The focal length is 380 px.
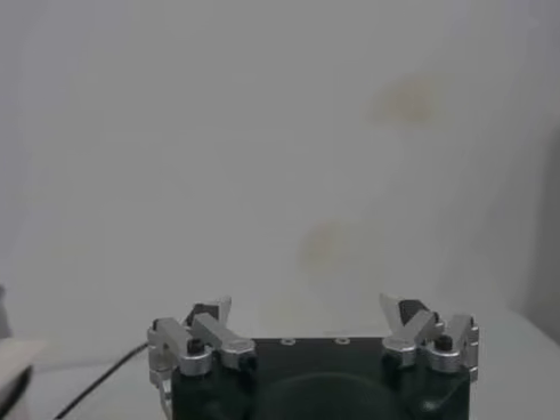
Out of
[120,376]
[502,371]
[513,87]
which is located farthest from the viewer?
[120,376]

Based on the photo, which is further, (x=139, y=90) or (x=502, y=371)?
(x=139, y=90)

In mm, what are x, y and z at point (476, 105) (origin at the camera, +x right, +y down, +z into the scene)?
(270, -143, 509)

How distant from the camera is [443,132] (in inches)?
20.40

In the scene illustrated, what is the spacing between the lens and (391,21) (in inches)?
19.76

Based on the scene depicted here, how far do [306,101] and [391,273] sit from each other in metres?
0.280

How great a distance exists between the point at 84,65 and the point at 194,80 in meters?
0.163

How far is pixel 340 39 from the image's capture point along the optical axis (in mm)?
511

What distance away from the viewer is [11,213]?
623 mm

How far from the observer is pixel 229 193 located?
557 millimetres

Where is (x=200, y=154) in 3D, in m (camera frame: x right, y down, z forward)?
(-0.116, -0.080, 0.552)

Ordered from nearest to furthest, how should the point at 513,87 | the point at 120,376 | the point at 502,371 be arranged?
the point at 502,371 → the point at 513,87 → the point at 120,376

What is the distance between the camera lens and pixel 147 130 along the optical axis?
554 mm

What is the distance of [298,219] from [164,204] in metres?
0.202

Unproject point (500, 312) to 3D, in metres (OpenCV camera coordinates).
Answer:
(0.324, 0.150, 0.539)

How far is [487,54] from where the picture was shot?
0.499 metres

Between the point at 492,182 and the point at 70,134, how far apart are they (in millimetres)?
624

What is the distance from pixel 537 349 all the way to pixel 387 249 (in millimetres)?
220

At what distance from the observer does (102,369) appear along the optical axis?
0.606 metres

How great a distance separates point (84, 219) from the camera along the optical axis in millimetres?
608

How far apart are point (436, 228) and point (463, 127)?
147 millimetres

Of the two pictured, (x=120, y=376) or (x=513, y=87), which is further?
(x=120, y=376)
